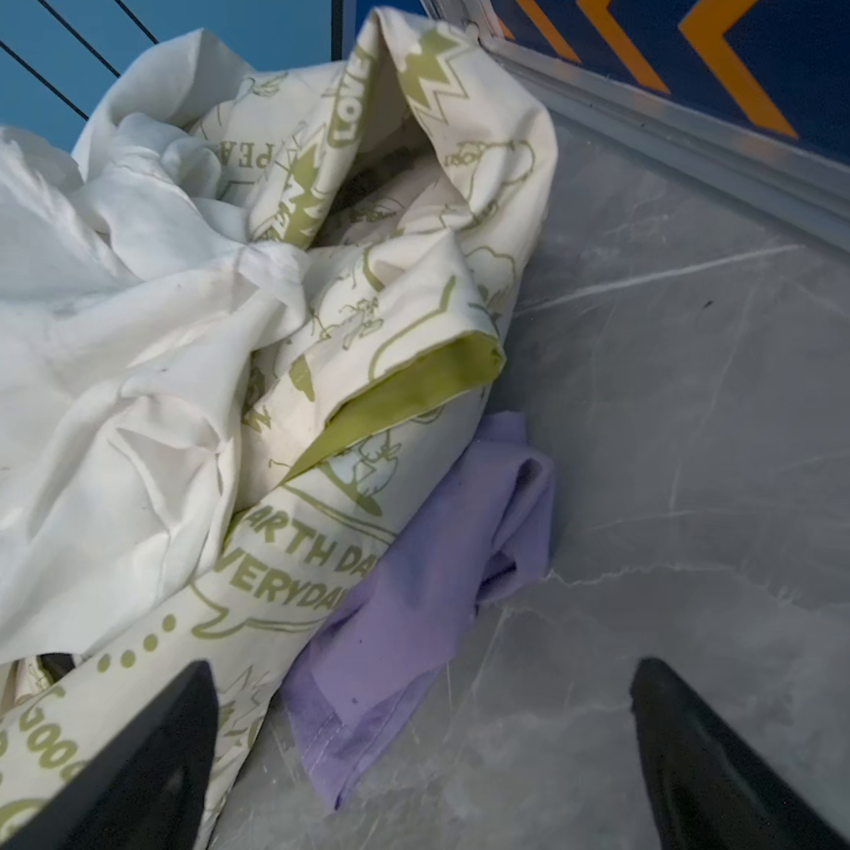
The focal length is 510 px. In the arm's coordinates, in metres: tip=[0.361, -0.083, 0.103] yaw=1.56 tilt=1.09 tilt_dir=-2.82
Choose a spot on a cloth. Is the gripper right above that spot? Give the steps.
Cloth: pixel (468, 551)
Spot straight below the gripper: (573, 695)
Error right in the image ≈ -0.014 m
Error up in the image ≈ 0.036 m
Image right, in the arm's axes = (cos(yaw), sin(yaw)) = (cos(1.56), sin(1.56)) = (0.011, 1.000)
Image up, in the arm's axes = (-sin(yaw), cos(yaw)) = (-1.000, 0.011)
Move = error right * image right + error up * image up = -0.014 * (0.011, 1.000) + 0.036 * (-1.000, 0.011) = (-0.036, -0.014) m
New position = tip + move = (0.361, -0.083) + (-0.036, -0.014) = (0.325, -0.097) m
Distance to move = sqrt((-0.036)^2 + (-0.014)^2) = 0.039 m
Lined up (within 0.02 m)? 0.039 >= 0.02, so no
